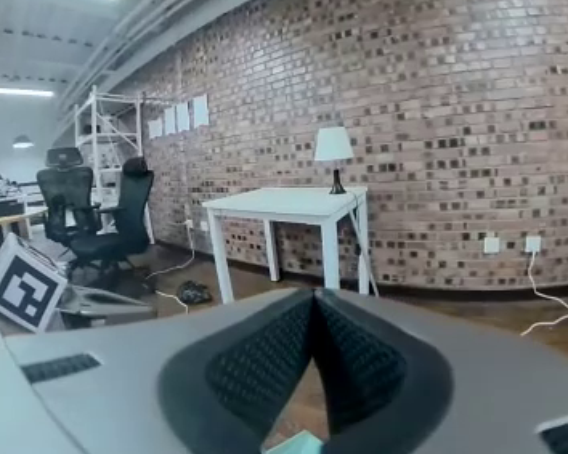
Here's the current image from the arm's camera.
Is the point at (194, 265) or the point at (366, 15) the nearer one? point at (366, 15)
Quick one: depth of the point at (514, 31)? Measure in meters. 0.67
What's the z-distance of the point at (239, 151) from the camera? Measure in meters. 1.87
